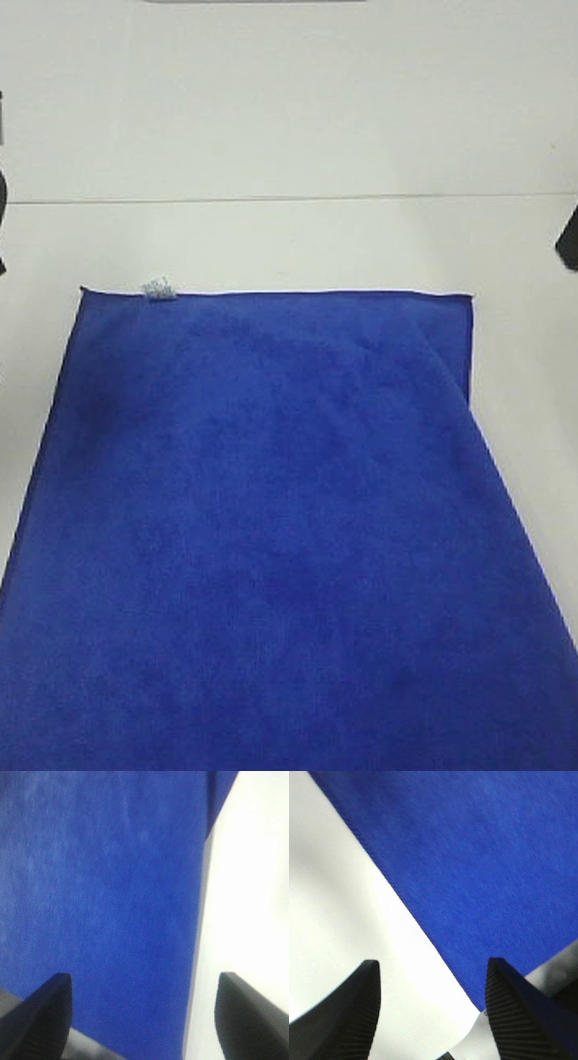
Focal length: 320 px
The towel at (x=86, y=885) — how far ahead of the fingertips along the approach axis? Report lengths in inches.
Approximately 8.9 in.
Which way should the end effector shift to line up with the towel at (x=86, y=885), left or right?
Left.
